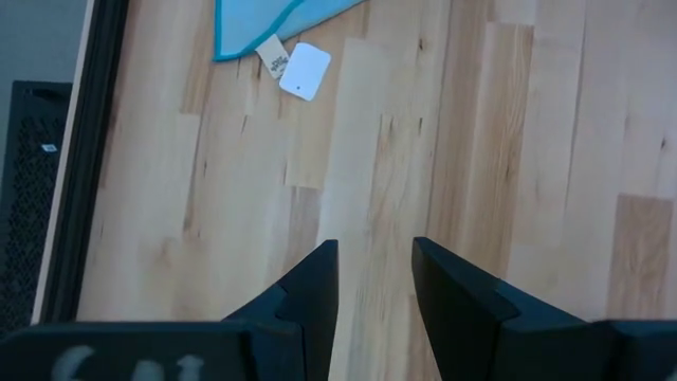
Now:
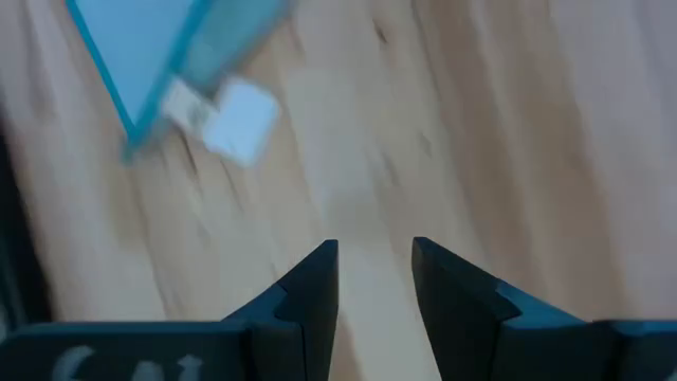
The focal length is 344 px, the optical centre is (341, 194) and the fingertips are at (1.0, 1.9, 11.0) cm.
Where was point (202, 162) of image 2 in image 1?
[266, 81]
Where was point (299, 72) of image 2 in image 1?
[359, 48]
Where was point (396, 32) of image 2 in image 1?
[430, 47]
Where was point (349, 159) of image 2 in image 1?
[367, 117]
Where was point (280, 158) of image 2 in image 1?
[321, 99]
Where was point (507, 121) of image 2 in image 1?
[476, 132]
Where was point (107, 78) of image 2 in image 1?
[218, 15]
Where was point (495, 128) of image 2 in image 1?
[467, 134]
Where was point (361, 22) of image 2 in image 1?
[410, 27]
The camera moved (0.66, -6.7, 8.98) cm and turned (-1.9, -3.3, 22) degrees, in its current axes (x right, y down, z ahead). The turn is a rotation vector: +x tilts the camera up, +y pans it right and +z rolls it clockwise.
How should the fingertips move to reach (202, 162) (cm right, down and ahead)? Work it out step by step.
In image 1: (266, 81)
Lens distortion: small
With the camera's turn undone = (266, 81) rotated by (1.9, 3.3, -22) degrees = (247, 103)
Disparity in y = 103 - 162 = -59 px
Pixels from centre = 103 - 194 = -91 px
Depth = (focal length * move down - pixels from centre * move ahead) / disparity = (344 * (-6.7) - (-91) * 8.98) / (-59) = (-2304.8 - (-817.18)) / (-59) = -1487.62 / (-59) = 25.2 cm
Right of the camera = (x - centre x) * depth / focal length = (202 - 341) * 25.2 / 344 = -10.2 cm
Down from the camera = (y - centre y) * depth / focal length = (162 - 194) * 25.2 / 344 = -2.3 cm
Offset = (right, down, depth) - fingertips = (-10.2, -2.3, 25.2) - (1.0, 1.9, 11.0) = (-11.2, -4.2, 14.2) cm
If I closed now, would that point be between the fingertips? no
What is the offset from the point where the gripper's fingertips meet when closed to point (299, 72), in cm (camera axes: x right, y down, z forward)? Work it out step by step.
In image 1: (359, 48)
Lens distortion: small
With the camera's turn undone = (359, 48) rotated by (1.9, 3.3, -22) degrees = (320, 35)
Disparity in y = 35 - 72 = -37 px
Pixels from centre = 35 - 194 = -159 px
Depth = (focal length * move down - pixels from centre * move ahead) / disparity = (344 * (-6.7) - (-159) * 8.98) / (-37) = (-2304.8 - (-1427.82)) / (-37) = -876.98 / (-37) = 23.7 cm
Right of the camera = (x - centre x) * depth / focal length = (299 - 341) * 23.7 / 344 = -2.9 cm
Down from the camera = (y - centre y) * depth / focal length = (72 - 194) * 23.7 / 344 = -8.4 cm
Offset = (right, down, depth) - fingertips = (-2.9, -8.4, 23.7) - (1.0, 1.9, 11.0) = (-3.9, -10.3, 12.7) cm
If I closed now, would that point be between the fingertips? no
